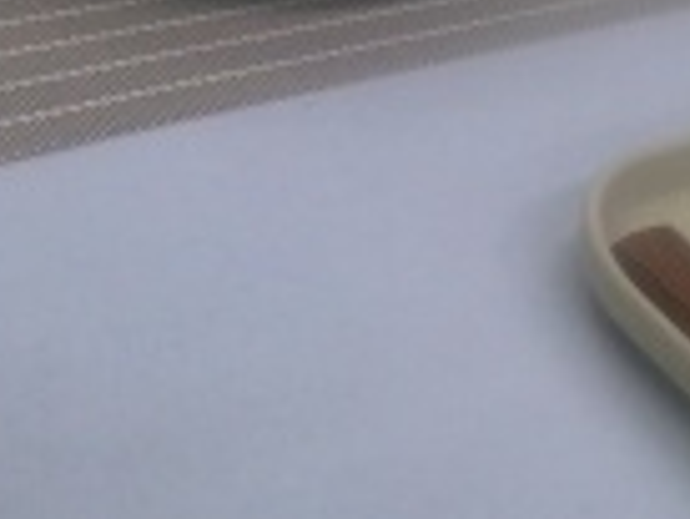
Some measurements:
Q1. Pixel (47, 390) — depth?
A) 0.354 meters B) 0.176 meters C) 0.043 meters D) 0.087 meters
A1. B

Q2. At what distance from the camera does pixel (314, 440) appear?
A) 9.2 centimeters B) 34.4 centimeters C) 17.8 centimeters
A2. C

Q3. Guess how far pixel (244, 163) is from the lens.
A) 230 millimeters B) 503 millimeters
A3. A

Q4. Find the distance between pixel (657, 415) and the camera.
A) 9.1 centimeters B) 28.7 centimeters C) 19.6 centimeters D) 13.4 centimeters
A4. C

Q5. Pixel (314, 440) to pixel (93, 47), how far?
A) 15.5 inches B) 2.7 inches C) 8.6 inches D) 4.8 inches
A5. D

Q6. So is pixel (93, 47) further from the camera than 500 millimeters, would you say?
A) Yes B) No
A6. B

